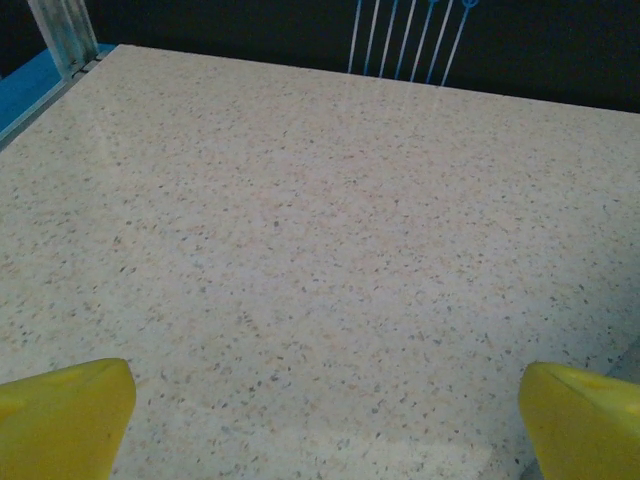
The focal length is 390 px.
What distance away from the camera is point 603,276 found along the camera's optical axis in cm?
26.9

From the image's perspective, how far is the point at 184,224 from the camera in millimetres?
266

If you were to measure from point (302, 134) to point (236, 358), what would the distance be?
8.50 inches

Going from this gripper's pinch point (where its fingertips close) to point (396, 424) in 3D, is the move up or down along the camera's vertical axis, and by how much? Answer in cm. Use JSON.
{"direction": "down", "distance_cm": 5.7}

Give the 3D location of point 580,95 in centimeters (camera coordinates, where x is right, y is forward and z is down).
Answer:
(30.6, 45.2, -16.9)

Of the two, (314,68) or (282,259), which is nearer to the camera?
(282,259)

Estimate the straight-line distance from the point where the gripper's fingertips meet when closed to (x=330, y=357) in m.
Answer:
0.122

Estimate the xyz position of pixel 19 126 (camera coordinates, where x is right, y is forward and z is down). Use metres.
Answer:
(-0.259, 0.331, -0.097)

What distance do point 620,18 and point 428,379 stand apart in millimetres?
433

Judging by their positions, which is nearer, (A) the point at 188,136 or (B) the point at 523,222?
(B) the point at 523,222

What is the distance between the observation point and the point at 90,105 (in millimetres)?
355

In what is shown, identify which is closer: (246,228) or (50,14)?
(246,228)

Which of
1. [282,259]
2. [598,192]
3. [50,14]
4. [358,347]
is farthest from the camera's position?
[50,14]

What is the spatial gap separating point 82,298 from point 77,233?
0.054 metres

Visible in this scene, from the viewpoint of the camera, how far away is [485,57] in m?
0.433

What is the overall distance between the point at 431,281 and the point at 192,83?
0.311m

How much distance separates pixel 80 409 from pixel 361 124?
0.340m

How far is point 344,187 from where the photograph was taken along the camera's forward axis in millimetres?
307

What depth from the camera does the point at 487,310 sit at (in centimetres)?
24.1

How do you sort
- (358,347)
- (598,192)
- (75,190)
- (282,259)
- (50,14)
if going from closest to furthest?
(358,347) → (282,259) → (75,190) → (598,192) → (50,14)

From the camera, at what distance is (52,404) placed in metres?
0.069

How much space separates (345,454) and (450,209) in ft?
0.637

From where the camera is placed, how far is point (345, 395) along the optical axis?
0.651 feet

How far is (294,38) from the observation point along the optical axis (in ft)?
1.447

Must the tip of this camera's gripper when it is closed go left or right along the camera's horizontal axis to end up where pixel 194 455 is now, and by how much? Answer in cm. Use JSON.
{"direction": "left", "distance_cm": 5.8}

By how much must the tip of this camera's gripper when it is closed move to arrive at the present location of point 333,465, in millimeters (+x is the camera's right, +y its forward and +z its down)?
(5, 83, 69)

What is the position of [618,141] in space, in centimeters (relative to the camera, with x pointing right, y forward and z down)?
(30.7, 39.5, -10.1)
